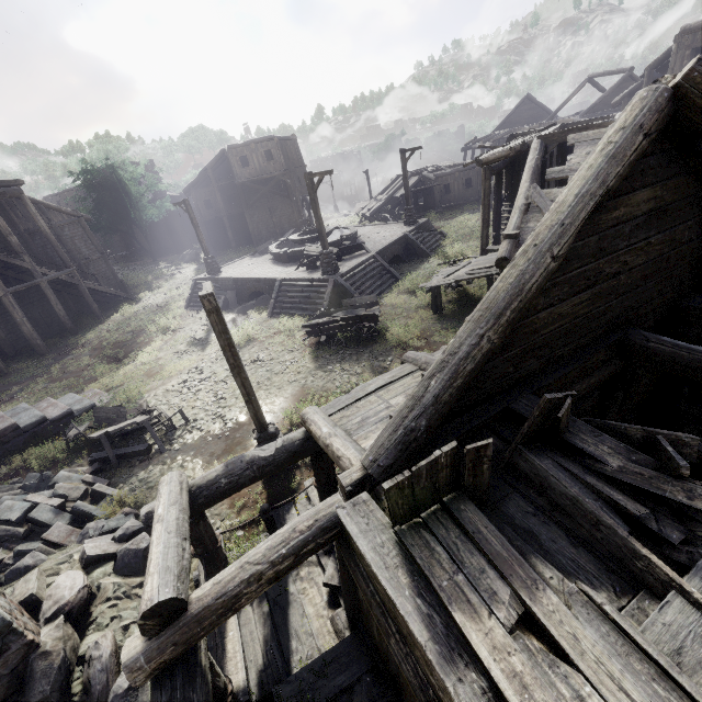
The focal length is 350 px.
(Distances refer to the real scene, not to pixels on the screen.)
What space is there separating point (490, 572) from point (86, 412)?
51.6ft

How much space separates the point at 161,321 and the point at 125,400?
26.4ft

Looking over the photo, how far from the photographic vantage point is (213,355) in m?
16.0

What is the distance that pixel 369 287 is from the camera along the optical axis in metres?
18.2

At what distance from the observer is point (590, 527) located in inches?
120

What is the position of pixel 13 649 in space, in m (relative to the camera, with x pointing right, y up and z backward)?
(-4.81, -4.26, -5.00)

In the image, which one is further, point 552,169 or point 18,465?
point 552,169

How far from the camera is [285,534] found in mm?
3635

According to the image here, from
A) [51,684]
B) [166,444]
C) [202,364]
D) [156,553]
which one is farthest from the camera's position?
[202,364]

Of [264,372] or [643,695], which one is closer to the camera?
[643,695]

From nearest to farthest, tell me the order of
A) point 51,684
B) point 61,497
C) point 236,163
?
point 51,684 < point 61,497 < point 236,163

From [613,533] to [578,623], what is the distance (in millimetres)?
883

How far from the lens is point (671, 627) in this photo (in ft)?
7.72

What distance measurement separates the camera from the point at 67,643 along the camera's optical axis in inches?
215

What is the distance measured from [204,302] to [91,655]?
19.6 ft

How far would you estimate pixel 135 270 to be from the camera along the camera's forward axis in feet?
123

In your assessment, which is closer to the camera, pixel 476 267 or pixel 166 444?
pixel 166 444

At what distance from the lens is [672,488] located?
3.06 m

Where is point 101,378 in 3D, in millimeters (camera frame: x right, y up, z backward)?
(-11597, -1300, -16312)

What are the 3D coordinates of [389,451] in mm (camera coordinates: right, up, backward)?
(422, -1087, -3801)

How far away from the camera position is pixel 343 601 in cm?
532

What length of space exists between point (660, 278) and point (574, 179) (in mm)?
2760

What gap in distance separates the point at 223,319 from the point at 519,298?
5561mm
